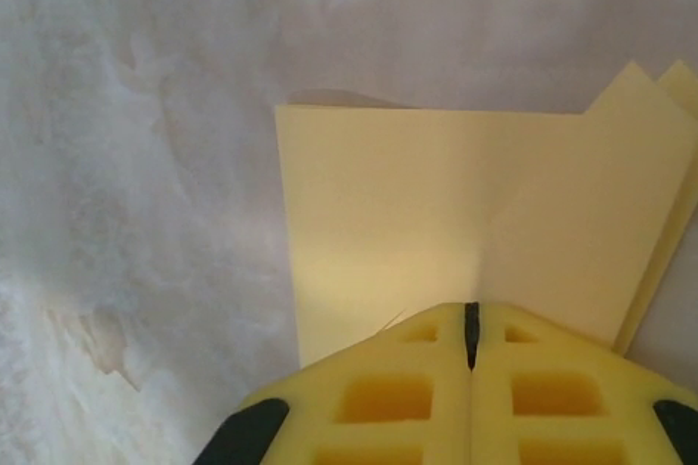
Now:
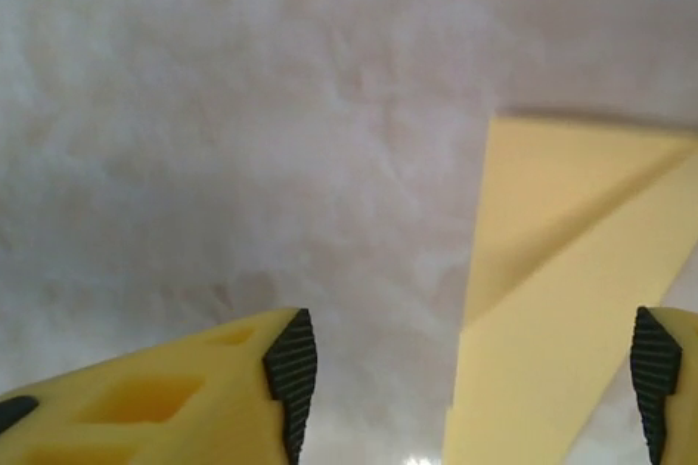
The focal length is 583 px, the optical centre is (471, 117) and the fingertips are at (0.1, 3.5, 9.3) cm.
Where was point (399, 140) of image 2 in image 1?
[182, 142]
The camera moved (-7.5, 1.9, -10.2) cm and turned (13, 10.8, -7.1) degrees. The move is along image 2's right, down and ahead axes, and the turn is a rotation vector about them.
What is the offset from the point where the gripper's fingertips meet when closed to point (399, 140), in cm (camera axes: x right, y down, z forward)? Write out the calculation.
Same point in image 1: (182, 142)
Lens distortion: small
With the camera's turn undone = (182, 142) rotated by (-13, -10.8, 7.1) degrees = (6, 240)
Disparity in x = 6 - 399 = -393 px
Pixels from centre = 6 - 471 = -465 px
Depth = (focal length · move right - pixels from centre · move ahead) / disparity = (583 · (-7.5) - (-465) · (-10.2)) / (-393) = (-4372.5 - 4743) / (-393) = -9115.5 / (-393) = 23.2 cm
Right of the camera = (x - centre x) · depth / focal length = (399 - 471) · 23.2 / 583 = -2.9 cm
Down from the camera = (y - centre y) · depth / focal length = (140 - 117) · 23.2 / 583 = 0.9 cm
Offset = (right, down, depth) - fingertips = (-2.9, 0.9, 23.2) - (0.1, 3.5, 9.3) = (-3.0, -2.6, 13.9) cm
Would the fingertips close on that exact spot? no
